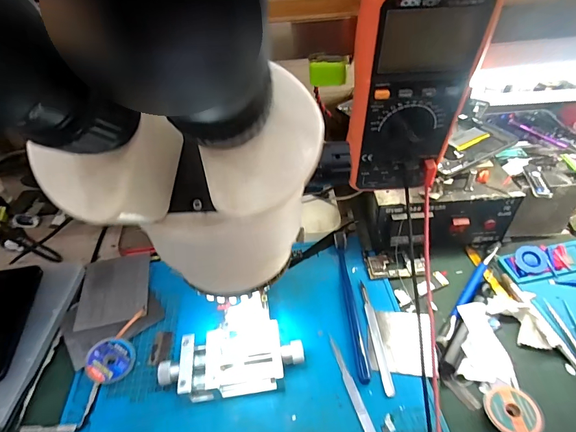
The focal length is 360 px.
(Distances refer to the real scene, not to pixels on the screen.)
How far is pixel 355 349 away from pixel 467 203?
0.679 feet

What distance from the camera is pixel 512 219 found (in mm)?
429

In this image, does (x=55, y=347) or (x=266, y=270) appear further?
(x=55, y=347)

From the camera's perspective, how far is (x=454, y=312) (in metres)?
0.391

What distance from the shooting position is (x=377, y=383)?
347 millimetres

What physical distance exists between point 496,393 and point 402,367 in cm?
8.2

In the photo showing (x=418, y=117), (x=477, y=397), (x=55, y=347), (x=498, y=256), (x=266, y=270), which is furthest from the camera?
(x=498, y=256)

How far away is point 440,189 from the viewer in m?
0.404

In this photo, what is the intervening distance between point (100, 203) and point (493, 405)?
0.353 meters

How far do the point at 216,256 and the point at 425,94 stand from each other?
0.200 m

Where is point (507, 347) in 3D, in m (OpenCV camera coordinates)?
(0.220, 0.132, 0.363)

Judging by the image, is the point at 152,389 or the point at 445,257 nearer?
the point at 152,389

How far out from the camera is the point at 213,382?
33.1 cm

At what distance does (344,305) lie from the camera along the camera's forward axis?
1.346 feet

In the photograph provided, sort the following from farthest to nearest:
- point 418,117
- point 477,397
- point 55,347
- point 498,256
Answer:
1. point 498,256
2. point 55,347
3. point 477,397
4. point 418,117

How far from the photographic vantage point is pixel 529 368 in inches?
13.78

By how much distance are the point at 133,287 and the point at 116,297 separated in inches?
0.86

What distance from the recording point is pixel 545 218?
17.53 inches

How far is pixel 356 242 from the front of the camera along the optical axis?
1.556 feet

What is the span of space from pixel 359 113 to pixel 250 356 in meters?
0.248

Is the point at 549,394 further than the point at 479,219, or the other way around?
the point at 479,219

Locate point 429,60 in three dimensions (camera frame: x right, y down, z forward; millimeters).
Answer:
(103, -113, 263)

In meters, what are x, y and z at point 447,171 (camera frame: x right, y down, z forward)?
(0.177, -0.049, 0.401)
